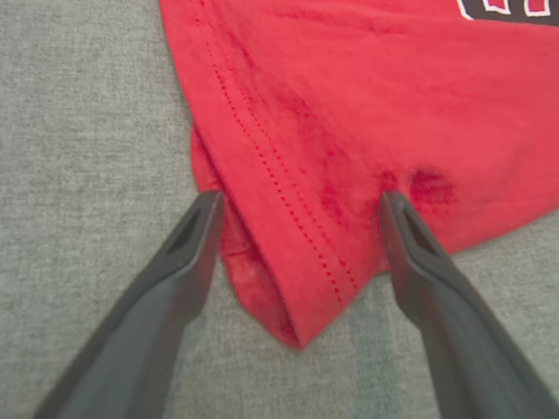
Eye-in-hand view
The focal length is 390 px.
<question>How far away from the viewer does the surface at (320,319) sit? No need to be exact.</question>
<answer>roughly 10 cm</answer>
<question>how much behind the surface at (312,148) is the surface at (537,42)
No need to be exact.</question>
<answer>roughly 4 cm</answer>
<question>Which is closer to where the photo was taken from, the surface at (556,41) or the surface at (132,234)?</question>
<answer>the surface at (132,234)</answer>
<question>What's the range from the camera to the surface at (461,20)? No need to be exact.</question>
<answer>roughly 16 cm</answer>
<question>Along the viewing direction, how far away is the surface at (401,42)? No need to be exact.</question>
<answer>roughly 15 cm</answer>
